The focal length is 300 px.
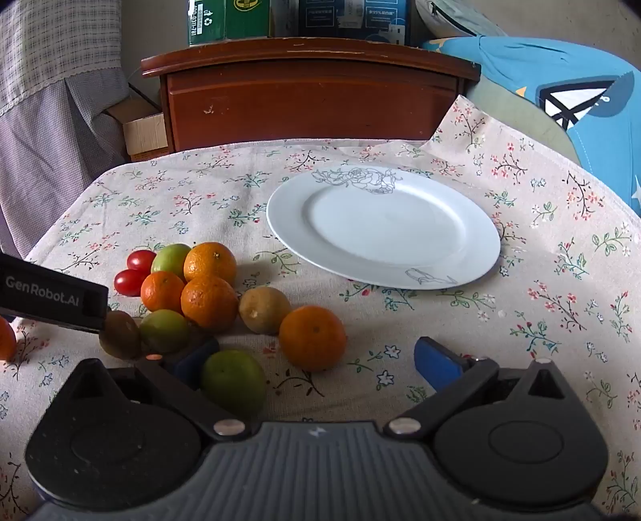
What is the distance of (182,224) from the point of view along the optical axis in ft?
0.833

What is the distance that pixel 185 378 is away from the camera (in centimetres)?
9.8

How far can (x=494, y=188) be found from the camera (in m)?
0.325

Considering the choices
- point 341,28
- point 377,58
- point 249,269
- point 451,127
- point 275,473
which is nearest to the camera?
point 275,473

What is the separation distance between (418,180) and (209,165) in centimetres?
26.8

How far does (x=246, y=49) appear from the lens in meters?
0.298

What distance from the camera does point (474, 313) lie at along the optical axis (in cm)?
17.5

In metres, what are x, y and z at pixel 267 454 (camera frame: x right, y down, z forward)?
(-0.009, 0.035, 0.048)

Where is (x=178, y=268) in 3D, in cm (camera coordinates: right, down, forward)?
(-9.0, -0.1, 18.1)

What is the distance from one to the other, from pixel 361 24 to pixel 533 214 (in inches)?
19.65

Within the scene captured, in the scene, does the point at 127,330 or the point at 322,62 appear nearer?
the point at 127,330

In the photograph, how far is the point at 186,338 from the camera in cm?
14.7

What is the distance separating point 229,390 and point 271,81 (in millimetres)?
385

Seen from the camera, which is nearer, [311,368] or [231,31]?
[311,368]

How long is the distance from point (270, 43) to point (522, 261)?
1.234ft

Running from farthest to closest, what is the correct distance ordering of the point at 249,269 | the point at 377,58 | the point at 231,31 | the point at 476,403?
the point at 377,58, the point at 231,31, the point at 249,269, the point at 476,403

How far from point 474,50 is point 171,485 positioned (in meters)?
0.549

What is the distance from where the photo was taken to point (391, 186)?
0.310 meters

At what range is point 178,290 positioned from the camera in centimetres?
16.1

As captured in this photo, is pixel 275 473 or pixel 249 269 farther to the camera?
pixel 249 269

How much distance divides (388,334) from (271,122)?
34.8 cm

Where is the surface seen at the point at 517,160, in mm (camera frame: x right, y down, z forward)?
(239, -130, 281)

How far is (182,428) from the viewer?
5.3 centimetres
